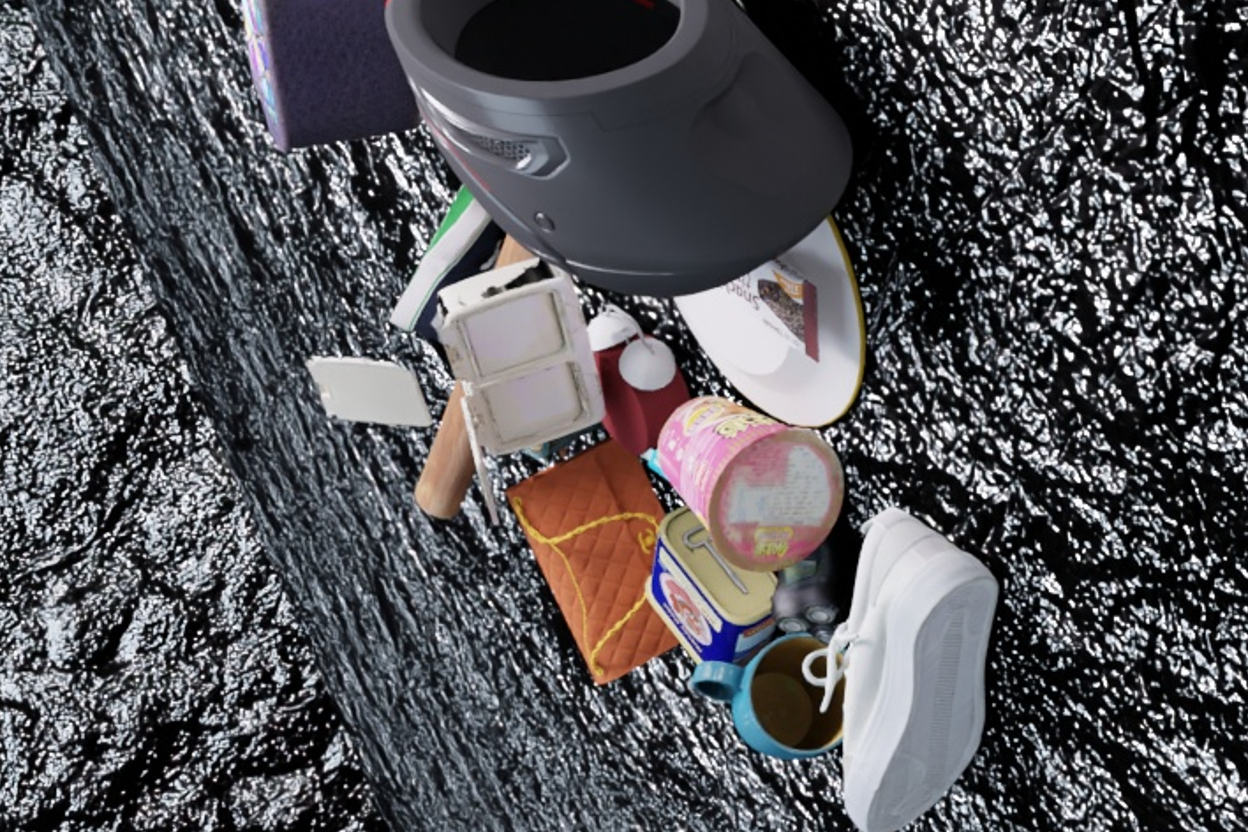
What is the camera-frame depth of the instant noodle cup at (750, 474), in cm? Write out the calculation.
Edges: (659, 469), (843, 469)
Physical size parallel to the image plane: about 12.1 cm
Size in pixels = 843 - 659 = 184 px
Focal length: about 1620 px
Depth = focal length * physical size / size in pixels = 1620 * 12.1 / 184 = 106.5 cm
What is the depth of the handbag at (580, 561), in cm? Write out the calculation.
Edges: (564, 461), (657, 657)
Physical size parallel to the image plane: about 17.5 cm
Size in pixels = sqrt((657 - 564)^2 + (657 - 461)^2) = 217 px
Depth = focal length * physical size / size in pixels = 1620 * 17.5 / 217 = 130.6 cm
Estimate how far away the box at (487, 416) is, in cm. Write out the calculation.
Edges: (328, 414), (574, 283)
Physical size parallel to the image plane: about 19.1 cm
Size in pixels = sqrt((574 - 328)^2 + (414 - 283)^2) = 279 px
Depth = focal length * physical size / size in pixels = 1620 * 19.1 / 279 = 110.9 cm
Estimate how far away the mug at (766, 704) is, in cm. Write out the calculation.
Edges: (706, 696), (843, 696)
Physical size parallel to the image plane: about 9.8 cm
Size in pixels = 843 - 706 = 137 px
Depth = focal length * physical size / size in pixels = 1620 * 9.8 / 137 = 115.9 cm
